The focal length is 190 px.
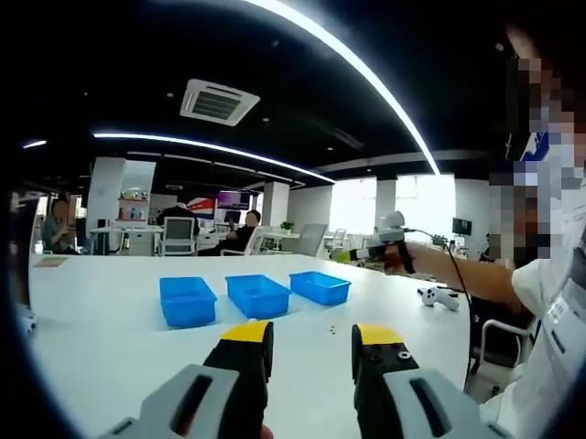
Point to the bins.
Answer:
(256, 294)

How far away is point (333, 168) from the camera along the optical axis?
179.20 inches

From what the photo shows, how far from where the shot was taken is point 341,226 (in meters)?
4.92

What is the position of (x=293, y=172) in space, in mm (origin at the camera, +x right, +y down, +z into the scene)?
(-367, -1707, 4995)

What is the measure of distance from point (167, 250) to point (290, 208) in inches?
162.05

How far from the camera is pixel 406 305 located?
1.728 feet

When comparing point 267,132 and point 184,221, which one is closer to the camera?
point 184,221

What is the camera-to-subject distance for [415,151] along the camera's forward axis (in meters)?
3.24

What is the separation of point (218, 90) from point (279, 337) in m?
2.40

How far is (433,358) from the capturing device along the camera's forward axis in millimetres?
242

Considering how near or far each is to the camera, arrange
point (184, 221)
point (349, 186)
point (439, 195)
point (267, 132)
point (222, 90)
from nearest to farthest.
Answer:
point (222, 90), point (184, 221), point (267, 132), point (439, 195), point (349, 186)

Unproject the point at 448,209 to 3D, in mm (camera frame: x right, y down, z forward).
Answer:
(2945, -554, 3268)

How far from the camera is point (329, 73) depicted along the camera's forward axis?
1612 millimetres

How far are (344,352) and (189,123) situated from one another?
3.59 metres

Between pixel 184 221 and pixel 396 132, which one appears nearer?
pixel 184 221

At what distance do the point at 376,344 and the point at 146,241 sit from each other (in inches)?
127.35

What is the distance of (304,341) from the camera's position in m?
0.33

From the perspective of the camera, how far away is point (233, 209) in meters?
3.20
